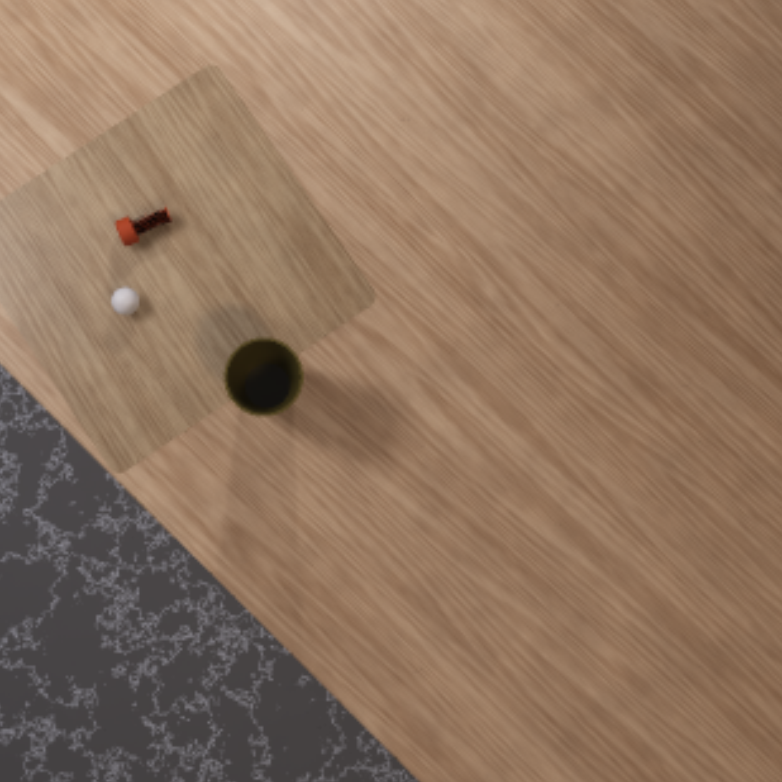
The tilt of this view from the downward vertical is 7 degrees.
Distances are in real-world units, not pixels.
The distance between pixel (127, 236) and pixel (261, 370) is 213 mm.
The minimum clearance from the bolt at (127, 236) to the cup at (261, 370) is 184 mm.
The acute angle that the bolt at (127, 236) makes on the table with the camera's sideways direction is 23 degrees.
